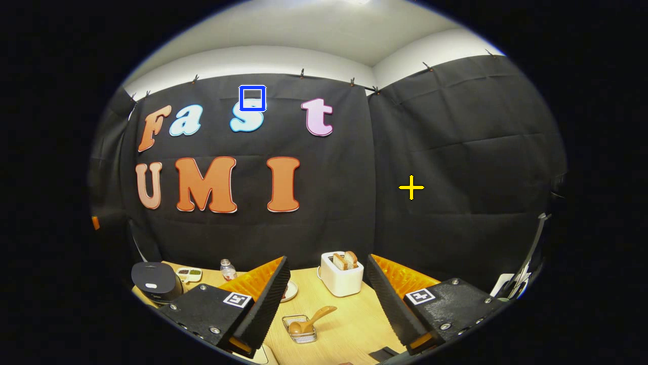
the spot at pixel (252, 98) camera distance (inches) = 28.0
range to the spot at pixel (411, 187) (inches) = 30.4
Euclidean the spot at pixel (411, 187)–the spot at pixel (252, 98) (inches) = 40.3
